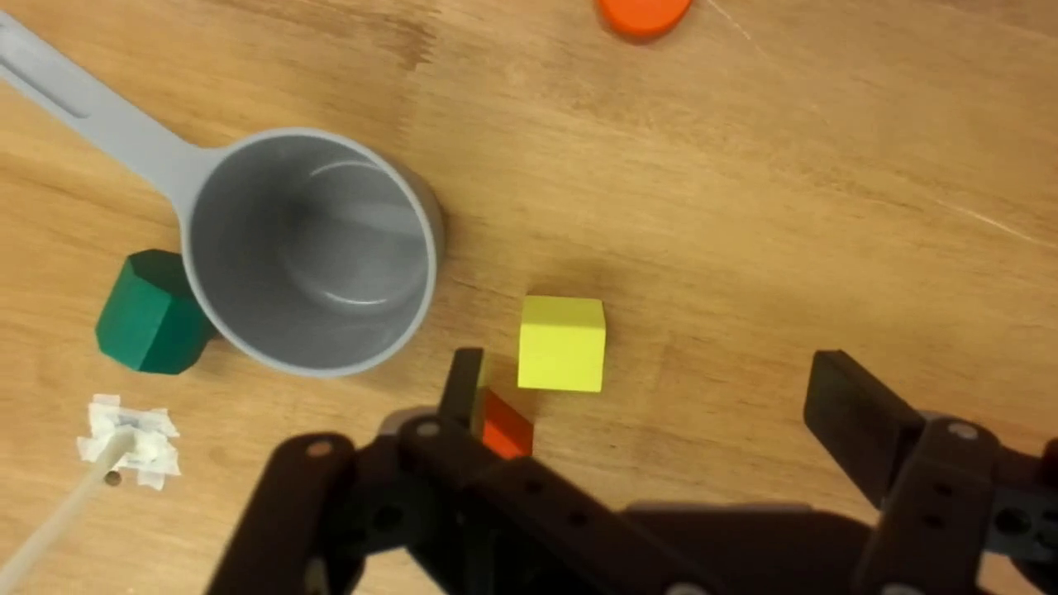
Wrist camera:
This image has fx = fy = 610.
**When adding a border on one side to centre the green block seen at <152, 318>, which side gets the border, right or left?**
Left

**If a detector's box for the green block seen at <152, 318> landed squarely on the yellow cube seen at <562, 343>, is the box displaced to the left or right of where it belongs?**
Right

